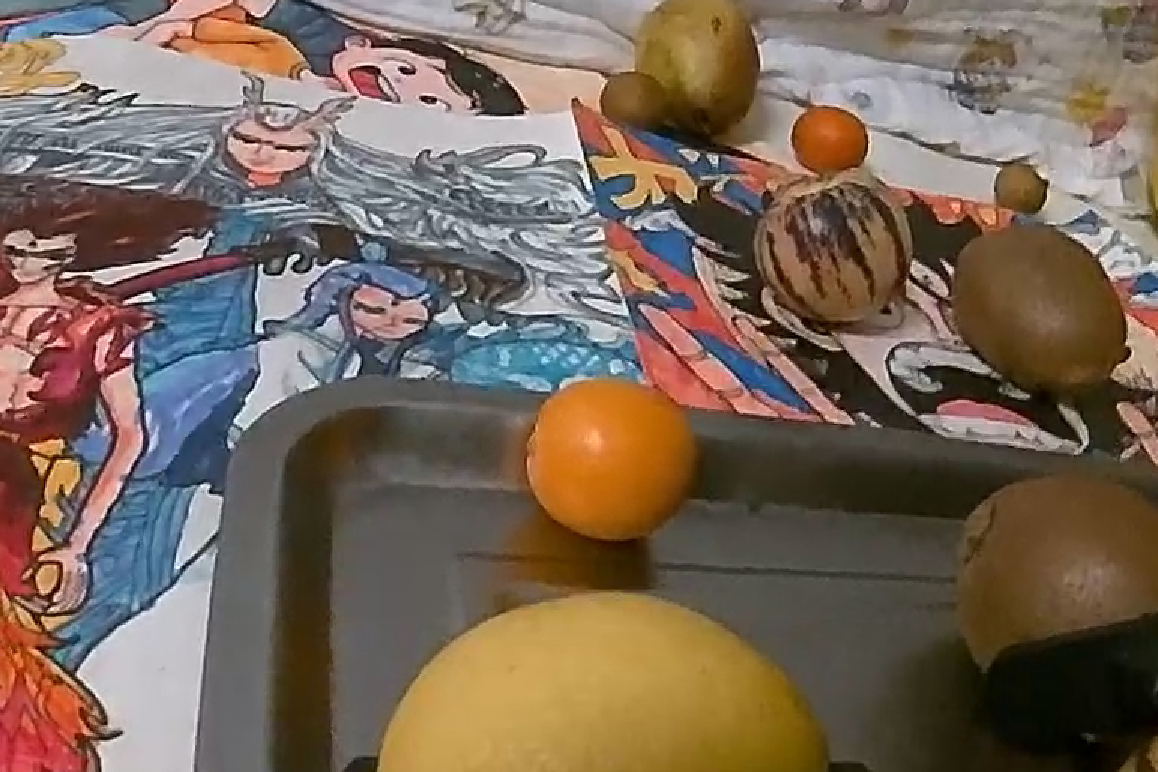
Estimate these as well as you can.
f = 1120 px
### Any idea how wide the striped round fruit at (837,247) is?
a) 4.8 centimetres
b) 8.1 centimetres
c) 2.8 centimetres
a) 4.8 centimetres

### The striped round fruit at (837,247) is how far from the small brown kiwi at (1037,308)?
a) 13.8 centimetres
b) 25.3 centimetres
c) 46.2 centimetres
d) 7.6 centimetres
d) 7.6 centimetres

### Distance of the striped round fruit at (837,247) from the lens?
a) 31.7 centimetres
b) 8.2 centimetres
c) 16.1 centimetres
a) 31.7 centimetres

